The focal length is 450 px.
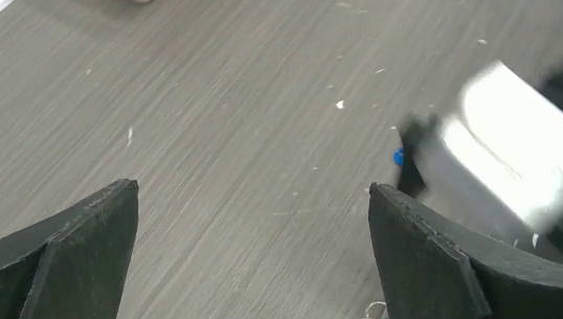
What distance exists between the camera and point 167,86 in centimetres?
54.0

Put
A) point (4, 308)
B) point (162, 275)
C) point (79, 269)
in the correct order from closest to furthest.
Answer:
1. point (4, 308)
2. point (79, 269)
3. point (162, 275)

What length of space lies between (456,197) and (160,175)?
37.1 cm

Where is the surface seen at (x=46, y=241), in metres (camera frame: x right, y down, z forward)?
(-0.048, 0.017, 0.091)

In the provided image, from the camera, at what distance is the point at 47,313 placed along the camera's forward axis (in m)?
0.085

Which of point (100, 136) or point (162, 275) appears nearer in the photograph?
point (162, 275)

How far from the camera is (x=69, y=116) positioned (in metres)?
0.533

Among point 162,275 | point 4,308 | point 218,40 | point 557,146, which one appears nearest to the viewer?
point 4,308

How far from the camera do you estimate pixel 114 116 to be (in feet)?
1.729

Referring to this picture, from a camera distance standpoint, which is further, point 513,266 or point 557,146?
point 557,146

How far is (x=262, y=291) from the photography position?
1.383ft

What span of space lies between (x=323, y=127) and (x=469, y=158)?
1.118 ft

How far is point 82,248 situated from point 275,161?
0.382 meters

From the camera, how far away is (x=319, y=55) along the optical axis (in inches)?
21.24

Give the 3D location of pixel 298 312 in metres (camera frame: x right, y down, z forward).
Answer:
(0.015, 0.135, 0.410)

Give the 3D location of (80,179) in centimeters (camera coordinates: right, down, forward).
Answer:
(-22.4, 2.2, 49.3)

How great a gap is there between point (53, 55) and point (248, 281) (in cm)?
40.3

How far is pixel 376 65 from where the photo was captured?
52.5 cm

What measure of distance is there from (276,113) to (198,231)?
0.156 metres

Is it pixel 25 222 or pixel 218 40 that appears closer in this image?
pixel 25 222

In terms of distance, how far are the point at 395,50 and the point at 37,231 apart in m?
0.494

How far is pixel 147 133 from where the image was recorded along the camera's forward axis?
1.677 ft

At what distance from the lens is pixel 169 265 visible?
1.443 feet
